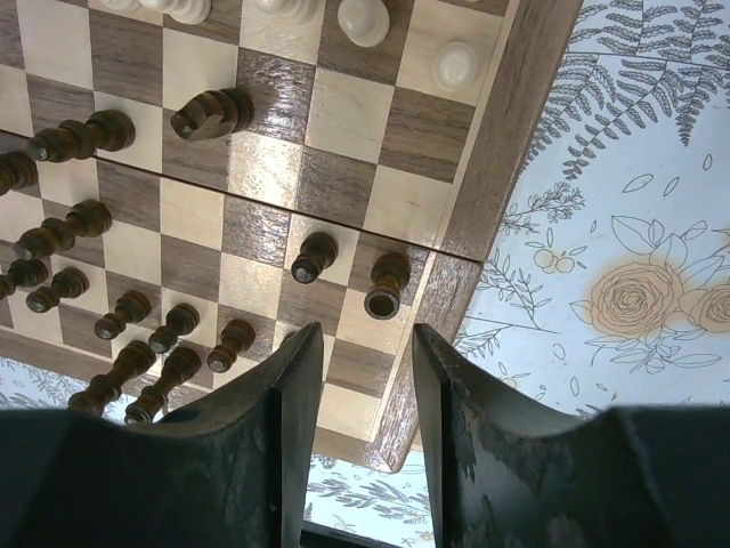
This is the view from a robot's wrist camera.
From the viewpoint of this photo, the spot at pixel (286, 320) is 22.0 centimeters away.
The spot at pixel (286, 320) and the spot at pixel (152, 341) sit about 6.2 centimeters from each other.
Comparing how far the spot at pixel (152, 341) and the spot at pixel (311, 411) are from the camera, the farther is the spot at pixel (152, 341).
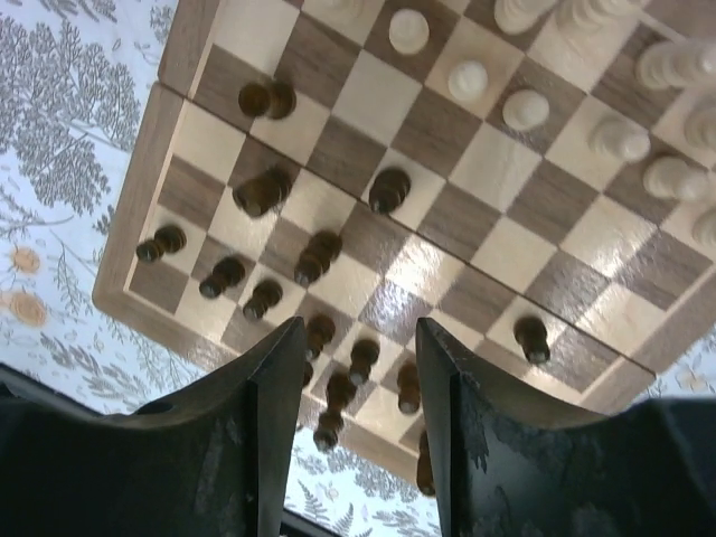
From the viewpoint of this photo, the spot at pixel (443, 463) is 10.3 centimeters away.
The spot at pixel (69, 60) and the spot at pixel (521, 366) sit about 29.4 centimeters from each other.
Comparing how far the spot at pixel (69, 60) and the spot at pixel (200, 85) are from the camera, the farther is the spot at pixel (69, 60).
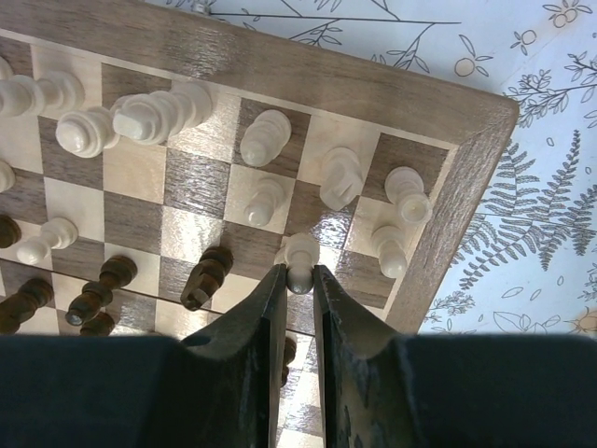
From the viewpoint of this photo, the spot at pixel (367, 205) is 17.2 centimeters away.
The spot at pixel (461, 164) and the spot at pixel (367, 205) sit about 4.5 centimeters from each other.
Comparing how far the spot at pixel (84, 128) and the spot at pixel (479, 241) are from the camera, the farther is the spot at pixel (479, 241).
